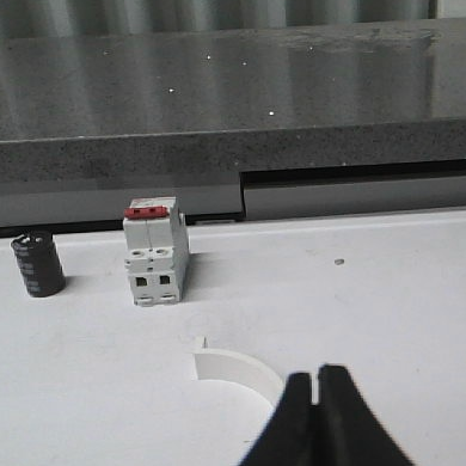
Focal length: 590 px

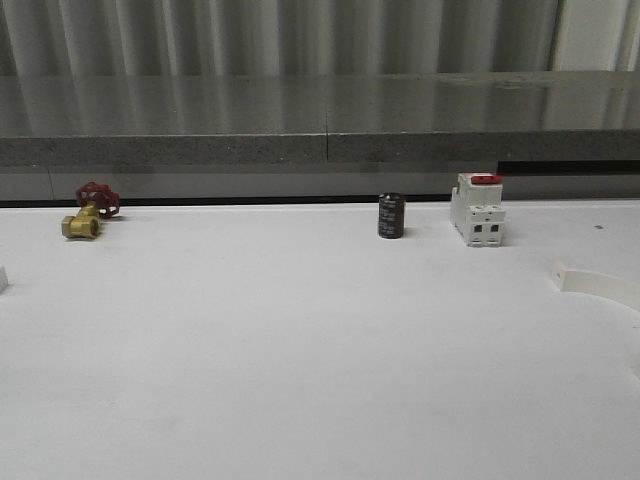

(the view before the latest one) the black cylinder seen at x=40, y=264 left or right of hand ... left
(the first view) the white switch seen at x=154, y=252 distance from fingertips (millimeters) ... 353
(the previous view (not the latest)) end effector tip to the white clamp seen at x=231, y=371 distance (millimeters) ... 270
